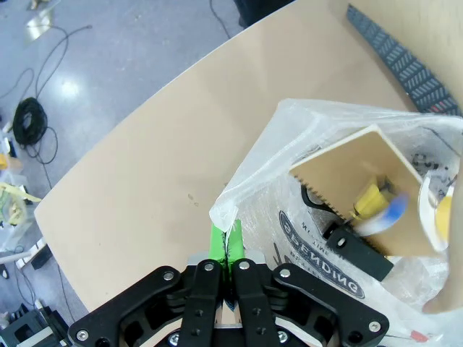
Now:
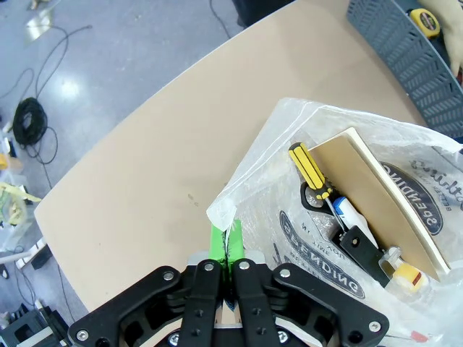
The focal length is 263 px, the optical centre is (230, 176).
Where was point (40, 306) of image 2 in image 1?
[40, 306]
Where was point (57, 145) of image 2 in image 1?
[57, 145]
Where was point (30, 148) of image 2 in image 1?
[30, 148]
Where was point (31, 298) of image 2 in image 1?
[31, 298]
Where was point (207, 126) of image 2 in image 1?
[206, 126]
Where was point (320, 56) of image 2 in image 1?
[320, 56]
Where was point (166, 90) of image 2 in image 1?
[165, 89]
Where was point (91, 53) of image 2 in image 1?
[91, 53]
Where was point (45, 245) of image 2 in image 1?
[45, 245]
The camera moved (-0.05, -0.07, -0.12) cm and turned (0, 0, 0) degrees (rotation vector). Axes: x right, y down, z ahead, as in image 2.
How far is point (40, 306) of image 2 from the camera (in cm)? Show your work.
Match in image 1: (40, 306)
Lens distortion: too large to triangulate
Depth ≈ 149.0 cm
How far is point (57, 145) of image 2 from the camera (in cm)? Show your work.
Match in image 1: (57, 145)
Lens distortion: too large to triangulate
Depth ≈ 144.0 cm
